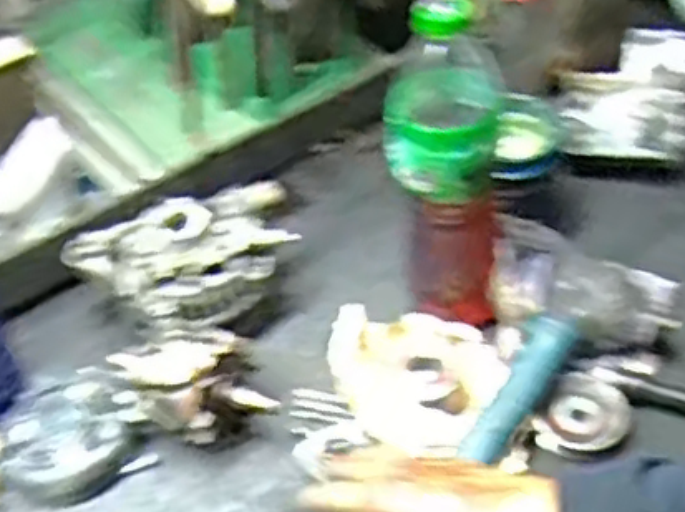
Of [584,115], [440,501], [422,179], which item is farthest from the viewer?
[584,115]

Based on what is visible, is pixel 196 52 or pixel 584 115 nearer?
pixel 196 52

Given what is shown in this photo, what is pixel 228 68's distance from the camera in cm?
71.0

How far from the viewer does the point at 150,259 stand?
74.5 cm

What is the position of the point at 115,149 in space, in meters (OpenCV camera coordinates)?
(-0.253, -0.116, 1.117)

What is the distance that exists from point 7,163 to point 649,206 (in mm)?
1116

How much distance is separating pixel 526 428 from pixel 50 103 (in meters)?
0.728

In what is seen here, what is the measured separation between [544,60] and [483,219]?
21.9 centimetres

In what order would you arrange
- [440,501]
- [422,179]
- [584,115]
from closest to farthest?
[440,501] → [422,179] → [584,115]

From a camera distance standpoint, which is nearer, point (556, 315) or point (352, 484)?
point (352, 484)

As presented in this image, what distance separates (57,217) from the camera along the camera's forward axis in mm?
1470

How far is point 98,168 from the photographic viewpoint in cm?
117.8

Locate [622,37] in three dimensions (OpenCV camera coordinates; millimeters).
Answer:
(260, -201, 913)

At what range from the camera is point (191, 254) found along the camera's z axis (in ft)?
2.429

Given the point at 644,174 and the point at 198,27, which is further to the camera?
the point at 644,174

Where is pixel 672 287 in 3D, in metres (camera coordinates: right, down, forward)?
(0.275, 0.026, 0.798)

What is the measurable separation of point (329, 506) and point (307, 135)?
0.526 metres

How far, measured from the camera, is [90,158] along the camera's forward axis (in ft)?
3.870

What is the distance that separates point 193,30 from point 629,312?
37.6cm

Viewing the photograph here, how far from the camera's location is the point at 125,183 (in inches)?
44.60

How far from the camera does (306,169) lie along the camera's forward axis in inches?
36.24

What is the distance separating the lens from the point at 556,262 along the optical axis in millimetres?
761

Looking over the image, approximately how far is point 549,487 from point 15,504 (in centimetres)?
42.1
